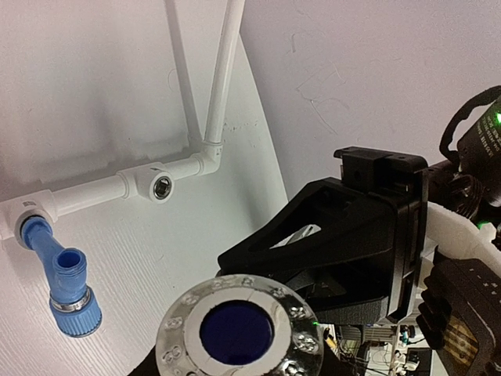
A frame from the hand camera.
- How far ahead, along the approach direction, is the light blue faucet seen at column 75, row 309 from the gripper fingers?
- 0.029 m
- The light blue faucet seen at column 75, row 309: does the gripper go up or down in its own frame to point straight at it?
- Down
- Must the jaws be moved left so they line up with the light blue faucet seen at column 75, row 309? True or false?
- True
